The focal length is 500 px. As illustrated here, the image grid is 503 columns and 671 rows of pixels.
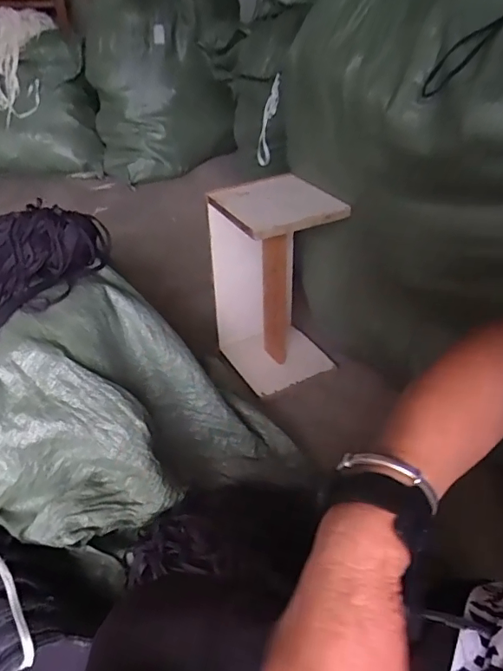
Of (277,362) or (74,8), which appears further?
(74,8)

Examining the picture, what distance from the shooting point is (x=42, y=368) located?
70.6 cm

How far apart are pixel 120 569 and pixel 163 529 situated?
0.103 m

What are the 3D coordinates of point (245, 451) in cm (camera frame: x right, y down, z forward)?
(-1.1, 22.0, 94.7)

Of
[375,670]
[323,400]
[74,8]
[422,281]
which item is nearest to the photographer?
[375,670]

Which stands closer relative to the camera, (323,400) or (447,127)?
(447,127)

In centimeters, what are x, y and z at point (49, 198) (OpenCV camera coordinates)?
(-98.4, -67.1, 242.6)

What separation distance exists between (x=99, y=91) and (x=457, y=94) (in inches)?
81.70

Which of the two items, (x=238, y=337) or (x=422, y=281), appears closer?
(x=422, y=281)

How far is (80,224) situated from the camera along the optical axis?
0.860 metres

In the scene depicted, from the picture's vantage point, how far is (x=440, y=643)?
331mm

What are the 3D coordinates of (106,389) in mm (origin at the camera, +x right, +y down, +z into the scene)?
(-210, 78, 719)

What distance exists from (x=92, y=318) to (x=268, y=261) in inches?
15.35

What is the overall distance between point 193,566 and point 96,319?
0.400m

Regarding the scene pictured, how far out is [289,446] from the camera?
0.958m

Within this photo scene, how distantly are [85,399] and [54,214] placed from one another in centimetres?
34.3

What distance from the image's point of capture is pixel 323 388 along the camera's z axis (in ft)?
3.711

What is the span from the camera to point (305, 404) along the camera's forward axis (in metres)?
1.123

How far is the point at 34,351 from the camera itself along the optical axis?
708 mm

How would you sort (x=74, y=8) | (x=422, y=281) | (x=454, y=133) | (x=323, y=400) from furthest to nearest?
1. (x=74, y=8)
2. (x=323, y=400)
3. (x=422, y=281)
4. (x=454, y=133)

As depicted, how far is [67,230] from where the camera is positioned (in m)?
0.841

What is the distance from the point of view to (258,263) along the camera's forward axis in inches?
42.82

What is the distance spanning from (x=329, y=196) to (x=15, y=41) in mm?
1949
